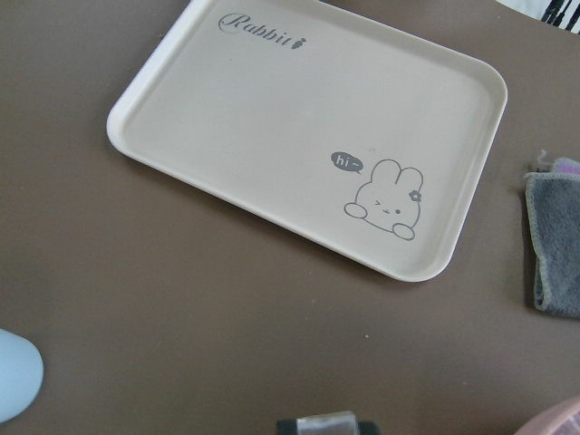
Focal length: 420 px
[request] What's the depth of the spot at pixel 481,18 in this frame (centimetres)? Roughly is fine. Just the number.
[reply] 41
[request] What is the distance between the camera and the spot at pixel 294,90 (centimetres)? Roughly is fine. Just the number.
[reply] 39
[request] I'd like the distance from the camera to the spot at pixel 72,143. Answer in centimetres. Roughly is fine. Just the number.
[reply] 37
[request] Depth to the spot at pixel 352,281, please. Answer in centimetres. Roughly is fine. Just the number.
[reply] 33
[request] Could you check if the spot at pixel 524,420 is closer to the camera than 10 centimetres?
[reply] no
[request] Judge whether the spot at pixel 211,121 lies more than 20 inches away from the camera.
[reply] no
